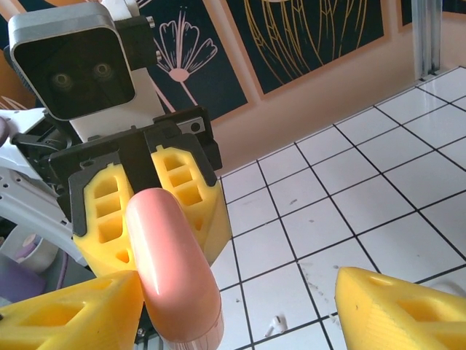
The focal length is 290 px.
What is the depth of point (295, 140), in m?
0.702
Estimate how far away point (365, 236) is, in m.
0.445
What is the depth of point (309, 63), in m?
0.675
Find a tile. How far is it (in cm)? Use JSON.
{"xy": [316, 226], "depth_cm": 49.6}
